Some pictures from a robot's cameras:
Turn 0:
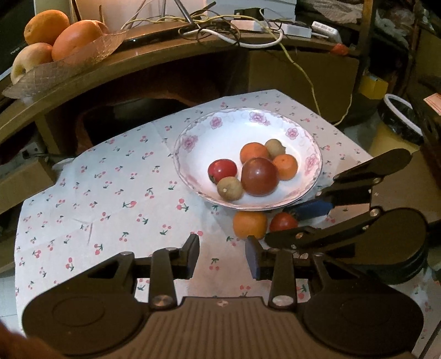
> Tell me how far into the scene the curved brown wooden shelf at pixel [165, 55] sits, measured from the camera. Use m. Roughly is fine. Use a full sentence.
The camera depth at the curved brown wooden shelf at pixel [165, 55] is 0.26 metres.
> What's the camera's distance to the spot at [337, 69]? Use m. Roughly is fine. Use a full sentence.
Measured from the camera, the spot at [337, 69] is 0.44 metres away.
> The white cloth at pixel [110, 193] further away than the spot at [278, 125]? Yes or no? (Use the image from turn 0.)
No.
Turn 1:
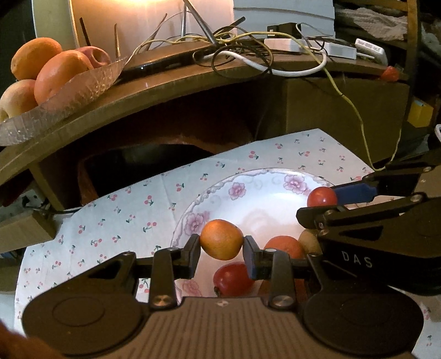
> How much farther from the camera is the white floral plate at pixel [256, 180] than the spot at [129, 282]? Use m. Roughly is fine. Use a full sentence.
Behind the spot at [129, 282], at a greater camera distance, sits the white floral plate at pixel [256, 180], by 0.15 metres.
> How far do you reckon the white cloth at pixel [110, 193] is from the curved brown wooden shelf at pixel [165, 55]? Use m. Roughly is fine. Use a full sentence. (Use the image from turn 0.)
The white cloth at pixel [110, 193] and the curved brown wooden shelf at pixel [165, 55] are 0.22 metres apart.
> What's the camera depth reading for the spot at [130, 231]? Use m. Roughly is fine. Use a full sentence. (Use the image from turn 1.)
Looking through the camera, the spot at [130, 231] is about 0.23 metres away.
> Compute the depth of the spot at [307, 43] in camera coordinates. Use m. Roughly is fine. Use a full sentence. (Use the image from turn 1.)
The spot at [307, 43] lies at roughly 0.31 metres from the camera.
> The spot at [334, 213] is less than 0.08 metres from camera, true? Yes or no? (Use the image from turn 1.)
No.
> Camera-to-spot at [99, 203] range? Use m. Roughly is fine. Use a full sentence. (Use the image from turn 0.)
Relative to the camera, the spot at [99, 203] sits at a depth of 0.23 metres.
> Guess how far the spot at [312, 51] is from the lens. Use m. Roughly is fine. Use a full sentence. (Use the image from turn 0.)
From where the picture was taken, the spot at [312, 51] is about 0.39 metres away.
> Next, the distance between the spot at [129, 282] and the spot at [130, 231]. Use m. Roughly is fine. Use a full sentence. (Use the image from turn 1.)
Measured point to point, the spot at [129, 282] and the spot at [130, 231] are 0.17 metres apart.
